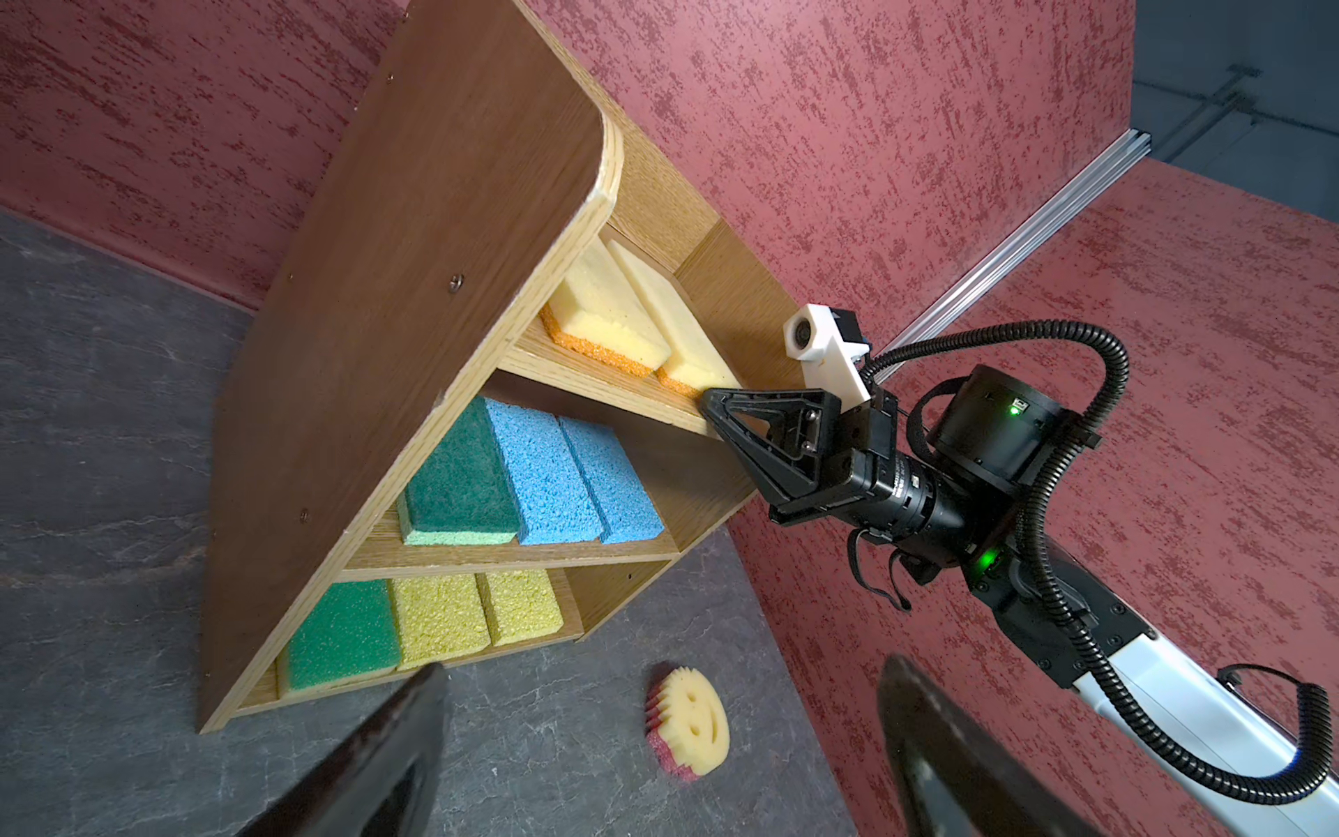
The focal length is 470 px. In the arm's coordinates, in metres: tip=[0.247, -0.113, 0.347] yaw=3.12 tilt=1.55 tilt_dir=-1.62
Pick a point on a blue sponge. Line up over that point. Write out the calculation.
Blue sponge: pixel (560, 518)
Spot straight below the gripper: below the image
Offset right in the image ≈ 0.043 m
Offset up in the image ≈ 0.222 m
Image right, in the arm's axes = (cos(yaw), sin(yaw)) = (cos(3.12), sin(3.12)) = (-1.000, 0.022)
Image up, in the arm's axes = (-sin(yaw), cos(yaw)) = (-0.022, -1.000)
Move = offset right · image right + offset up · image up = 0.043 · (-1.000, 0.022) + 0.222 · (-0.022, -1.000) = (-0.048, -0.221) m
New position = tip + move = (0.247, -0.113) + (-0.048, -0.221) = (0.199, -0.334) m
Length of the move = √((-0.048)² + (-0.221)²) = 0.226 m
Already lined up (within 0.02 m)? 0.226 ≥ 0.02, so no
